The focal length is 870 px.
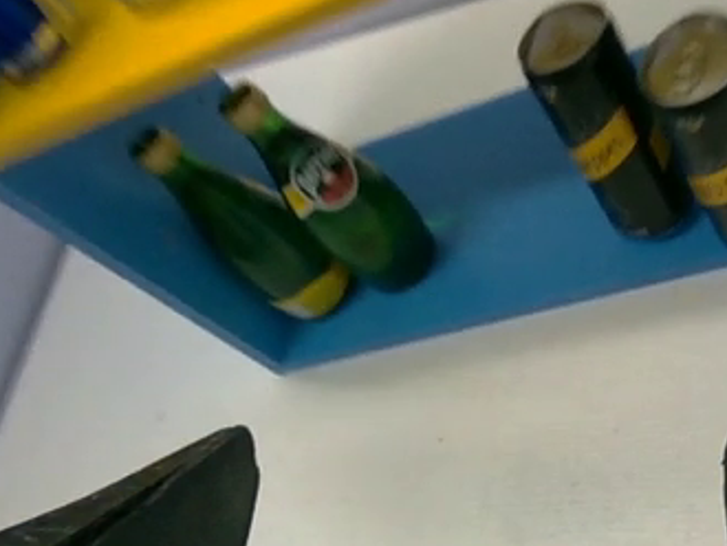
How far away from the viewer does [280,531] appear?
60.8 centimetres

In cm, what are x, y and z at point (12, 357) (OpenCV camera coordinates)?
(-34.0, 8.6, 91.6)

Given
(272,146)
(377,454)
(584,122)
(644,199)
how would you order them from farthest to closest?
(377,454)
(272,146)
(644,199)
(584,122)

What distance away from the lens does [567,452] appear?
508 millimetres

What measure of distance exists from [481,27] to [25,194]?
402 millimetres

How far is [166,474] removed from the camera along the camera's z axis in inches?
4.80

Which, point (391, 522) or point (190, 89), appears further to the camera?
point (190, 89)

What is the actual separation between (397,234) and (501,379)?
0.403ft

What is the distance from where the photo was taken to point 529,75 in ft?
1.498

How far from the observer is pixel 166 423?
0.735 metres

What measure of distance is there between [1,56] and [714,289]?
16.10 inches

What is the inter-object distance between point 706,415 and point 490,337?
0.164 metres

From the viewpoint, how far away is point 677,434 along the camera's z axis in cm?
47.2

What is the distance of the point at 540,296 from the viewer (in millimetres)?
566

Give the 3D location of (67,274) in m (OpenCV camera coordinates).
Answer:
(-0.295, 0.004, 0.943)

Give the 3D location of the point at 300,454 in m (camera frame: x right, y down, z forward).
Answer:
(-0.044, 0.132, 0.633)

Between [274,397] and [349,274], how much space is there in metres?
0.112

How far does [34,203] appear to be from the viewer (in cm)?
53.6

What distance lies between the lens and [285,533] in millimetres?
604

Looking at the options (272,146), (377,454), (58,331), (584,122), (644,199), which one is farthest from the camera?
(58,331)

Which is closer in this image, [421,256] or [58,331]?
[421,256]

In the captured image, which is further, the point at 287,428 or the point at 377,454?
the point at 287,428

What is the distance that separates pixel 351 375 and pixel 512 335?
13.1 centimetres
